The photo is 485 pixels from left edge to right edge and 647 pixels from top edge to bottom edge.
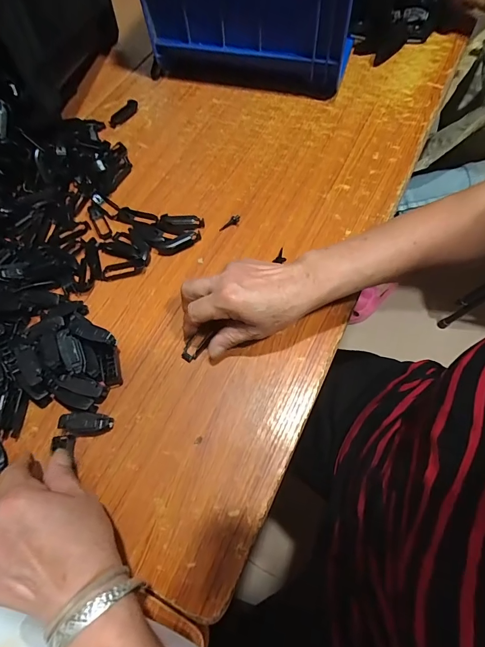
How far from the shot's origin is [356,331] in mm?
1015

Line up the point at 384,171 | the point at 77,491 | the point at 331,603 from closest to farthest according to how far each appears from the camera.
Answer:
the point at 77,491
the point at 331,603
the point at 384,171

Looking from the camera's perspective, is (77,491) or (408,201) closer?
(77,491)

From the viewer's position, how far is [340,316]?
0.401m

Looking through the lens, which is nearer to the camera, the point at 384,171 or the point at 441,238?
the point at 441,238

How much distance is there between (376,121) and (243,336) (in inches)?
15.99

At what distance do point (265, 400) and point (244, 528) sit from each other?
0.115 m

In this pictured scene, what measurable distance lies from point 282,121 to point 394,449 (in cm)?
47.7

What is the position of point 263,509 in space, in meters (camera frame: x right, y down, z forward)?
(0.019, 0.167, 0.320)

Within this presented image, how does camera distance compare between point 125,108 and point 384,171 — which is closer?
point 384,171

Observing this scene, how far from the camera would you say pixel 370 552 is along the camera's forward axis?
1.065ft

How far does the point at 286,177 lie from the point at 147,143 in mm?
220

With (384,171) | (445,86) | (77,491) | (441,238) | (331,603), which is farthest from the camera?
(445,86)

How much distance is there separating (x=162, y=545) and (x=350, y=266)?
0.988 ft

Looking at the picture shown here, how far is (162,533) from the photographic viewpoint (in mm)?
313

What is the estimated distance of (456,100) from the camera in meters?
0.728

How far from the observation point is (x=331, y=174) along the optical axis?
0.484 metres

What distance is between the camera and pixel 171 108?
22.12 inches

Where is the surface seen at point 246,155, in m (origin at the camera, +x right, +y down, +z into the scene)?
(0.006, -0.241, 0.512)

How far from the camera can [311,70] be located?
0.526 m

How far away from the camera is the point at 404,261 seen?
0.336 m

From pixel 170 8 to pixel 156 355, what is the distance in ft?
1.639

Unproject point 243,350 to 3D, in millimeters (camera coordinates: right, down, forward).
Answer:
(1, 30, 386)
